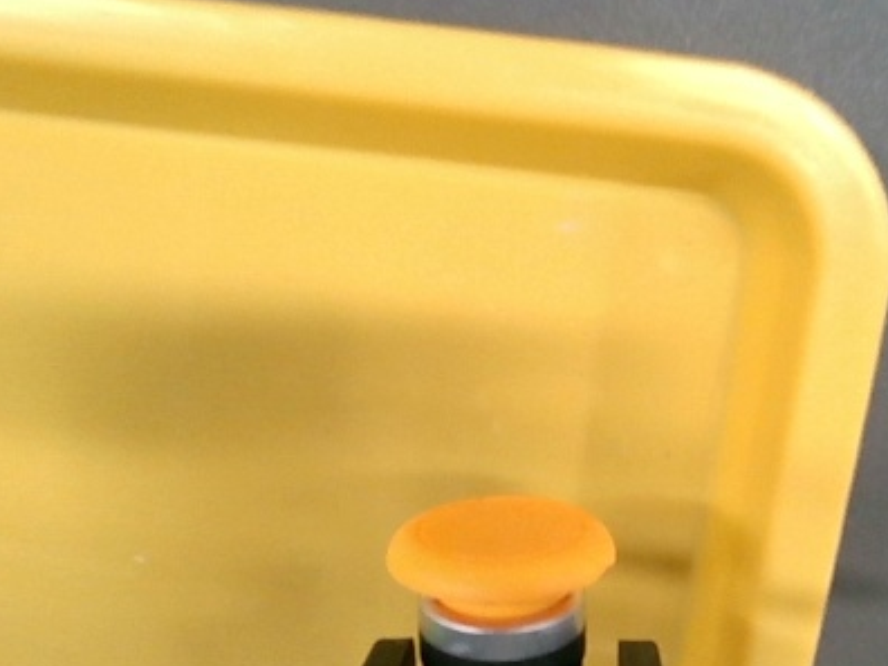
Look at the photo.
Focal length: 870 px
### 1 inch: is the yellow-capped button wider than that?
Yes

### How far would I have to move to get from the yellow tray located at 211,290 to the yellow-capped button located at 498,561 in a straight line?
4 inches

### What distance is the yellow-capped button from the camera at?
5 inches

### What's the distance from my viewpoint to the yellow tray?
8 inches

